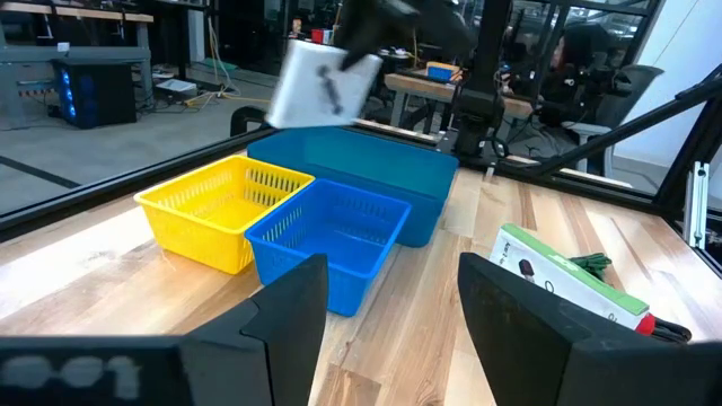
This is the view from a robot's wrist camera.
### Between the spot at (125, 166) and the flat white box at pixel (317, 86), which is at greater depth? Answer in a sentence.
The spot at (125, 166) is further away.

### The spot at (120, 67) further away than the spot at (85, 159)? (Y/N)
Y.

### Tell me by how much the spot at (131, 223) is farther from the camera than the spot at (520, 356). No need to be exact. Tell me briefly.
Around 1 foot deeper.

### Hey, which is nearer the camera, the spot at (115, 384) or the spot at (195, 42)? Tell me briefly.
Should be the spot at (115, 384).

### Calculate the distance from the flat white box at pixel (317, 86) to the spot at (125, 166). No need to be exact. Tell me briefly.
Just about 8 feet.

